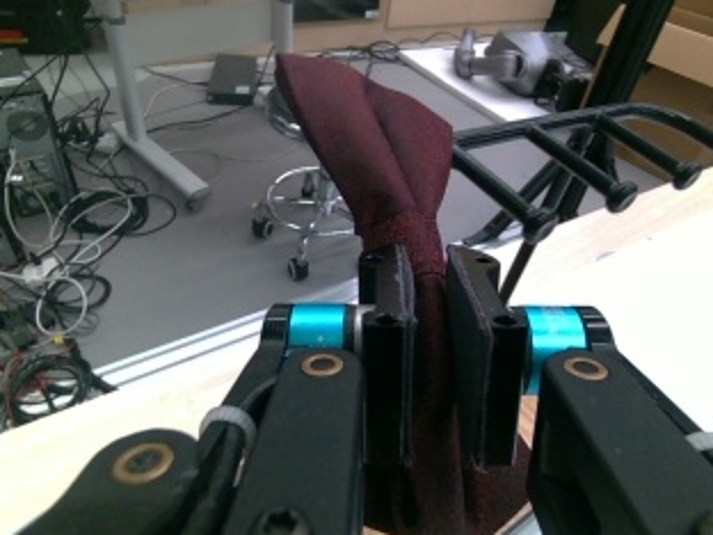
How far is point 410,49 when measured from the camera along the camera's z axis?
2689 millimetres

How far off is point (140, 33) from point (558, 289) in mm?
1518

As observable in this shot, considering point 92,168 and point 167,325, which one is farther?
point 92,168

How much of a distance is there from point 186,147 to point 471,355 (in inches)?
72.14

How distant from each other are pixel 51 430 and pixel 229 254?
1.094 meters

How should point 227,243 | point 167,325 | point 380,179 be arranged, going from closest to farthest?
point 380,179 < point 167,325 < point 227,243

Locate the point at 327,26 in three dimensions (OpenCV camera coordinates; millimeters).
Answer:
(-142, -1220, 2504)

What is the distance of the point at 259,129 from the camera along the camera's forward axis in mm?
1900

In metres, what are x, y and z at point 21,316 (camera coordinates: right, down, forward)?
(-0.746, 0.110, 1.133)

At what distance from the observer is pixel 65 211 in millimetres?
1386

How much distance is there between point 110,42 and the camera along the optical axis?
140.3cm

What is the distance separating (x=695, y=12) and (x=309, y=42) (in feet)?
5.533

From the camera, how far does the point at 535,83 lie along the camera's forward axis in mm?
2251

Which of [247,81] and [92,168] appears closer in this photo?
[92,168]

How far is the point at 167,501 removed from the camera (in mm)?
51

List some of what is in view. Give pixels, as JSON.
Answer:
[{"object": "strip", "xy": [385, 140]}]

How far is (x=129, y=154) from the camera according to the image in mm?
1659

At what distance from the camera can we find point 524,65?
87.43 inches
